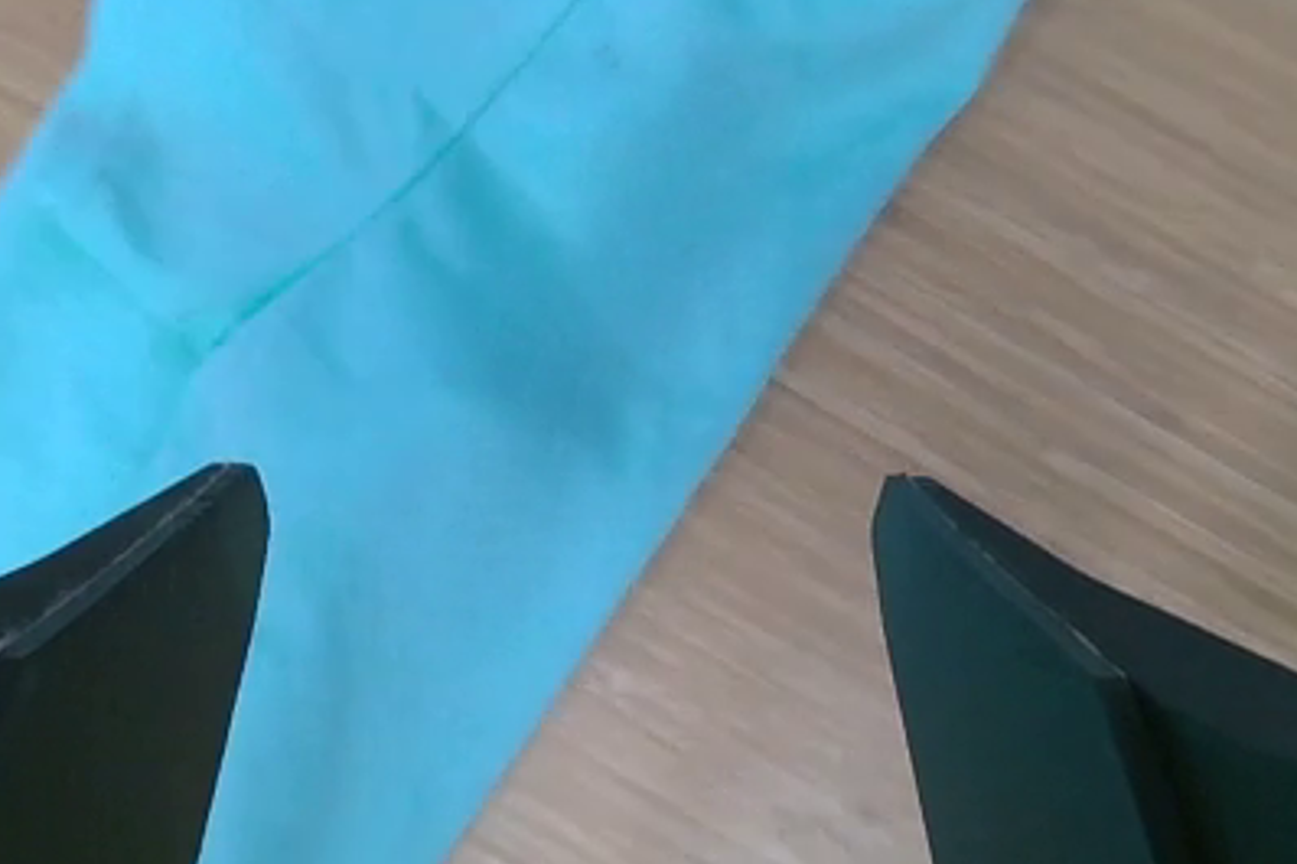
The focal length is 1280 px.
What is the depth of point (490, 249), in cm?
33.4
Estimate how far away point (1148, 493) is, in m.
0.327
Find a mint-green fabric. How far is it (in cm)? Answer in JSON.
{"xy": [503, 83], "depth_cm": 33.9}
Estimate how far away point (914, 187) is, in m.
0.334
